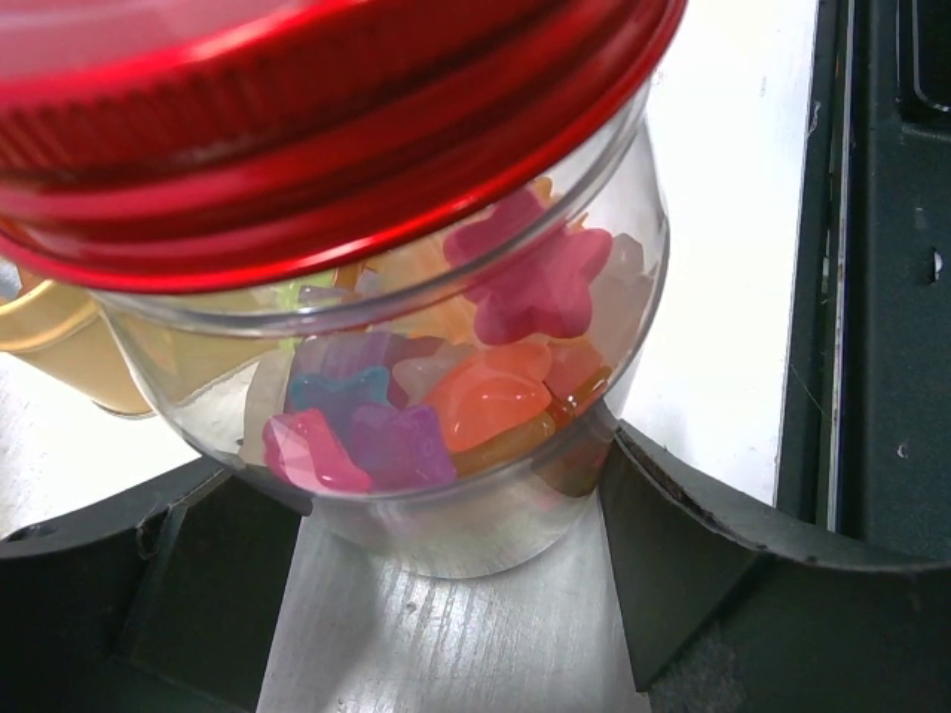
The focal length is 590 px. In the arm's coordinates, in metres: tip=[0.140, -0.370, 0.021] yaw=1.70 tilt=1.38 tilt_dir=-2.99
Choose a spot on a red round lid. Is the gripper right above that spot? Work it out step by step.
Red round lid: at (196, 144)
Where the gripper would land: (458, 445)
Offset right in the picture ~ -0.004 m
Offset up in the picture ~ -0.022 m, after correcting for the viewing angle (in raw pixels, the point is above the landing spot)
Picture right, in the arm's axes = (cos(yaw), sin(yaw)) = (cos(1.70), sin(1.70)) = (-0.129, 0.992)
Picture up, in the arm's axes = (-sin(yaw), cos(yaw)) = (-0.992, -0.129)
Move = offset right * picture right + offset up * picture up = -0.004 * (-0.129, 0.992) + (-0.022) * (-0.992, -0.129) = (0.022, -0.001) m
Target = tip + move = (0.140, -0.370) + (0.022, -0.001) = (0.162, -0.371) m
Length of the move = sqrt(0.022**2 + (-0.001)**2) = 0.022 m
Lined up (within 0.02 m)? 0.022 >= 0.02, so no
